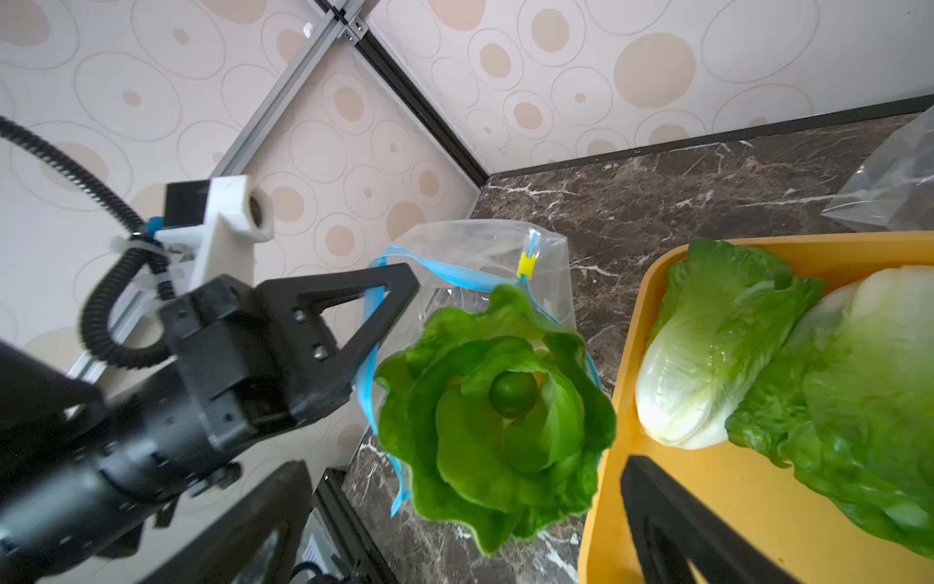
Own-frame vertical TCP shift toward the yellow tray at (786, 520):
Down
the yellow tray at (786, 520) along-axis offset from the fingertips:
9.9 centimeters
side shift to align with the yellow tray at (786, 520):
Right by 26.0 centimeters
